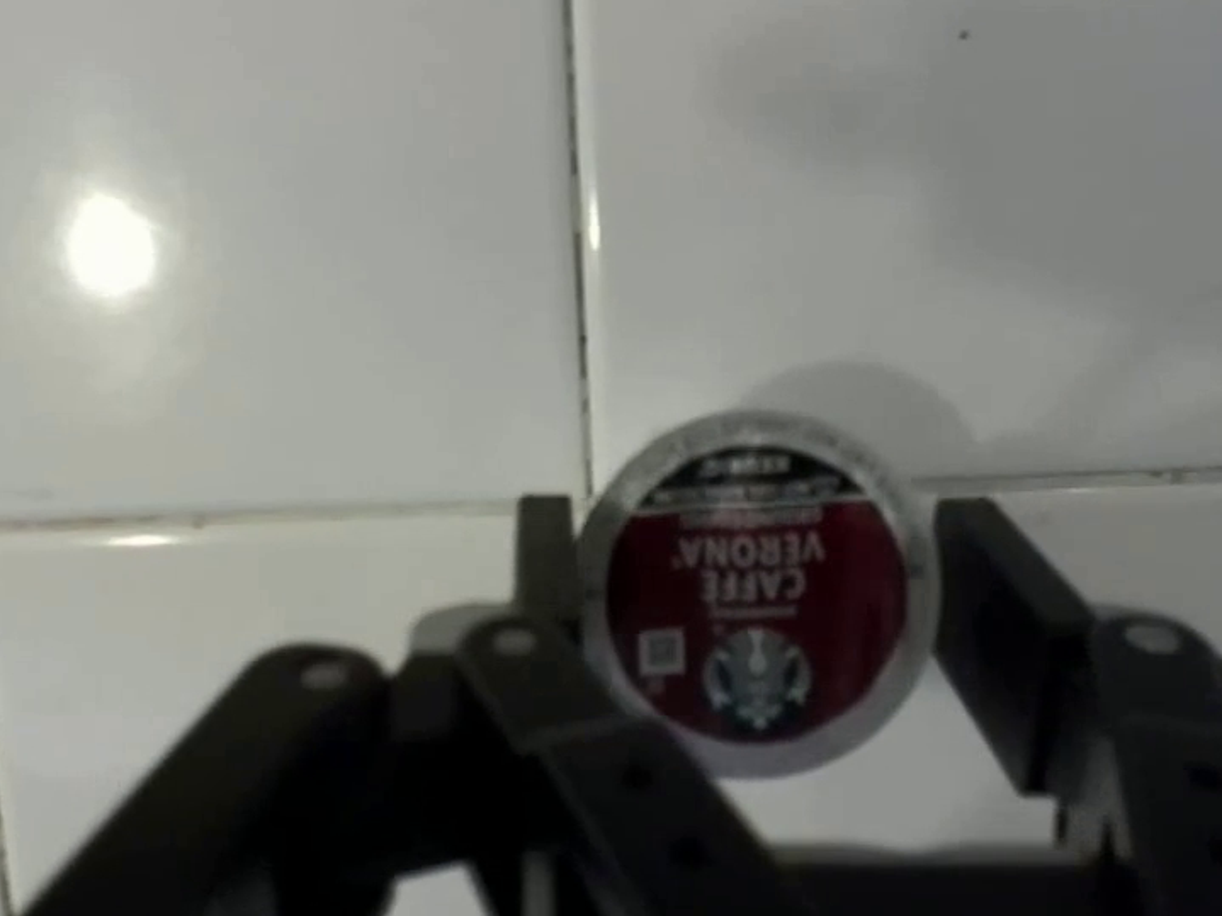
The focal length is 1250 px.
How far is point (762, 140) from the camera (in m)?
0.205
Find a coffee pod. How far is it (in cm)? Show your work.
Location: (757, 590)
Opposite edges: (621, 471), (903, 700)
Apparent size = √((903 − 621)² + (700 − 471)²) = 363 px
True size ≈ 5.0 cm
Distance from the camera = focal length × true size ÷ apparent size = 1250 × 5.0 ÷ 363 = 17.2 cm
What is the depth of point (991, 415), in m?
0.212
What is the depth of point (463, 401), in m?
0.215
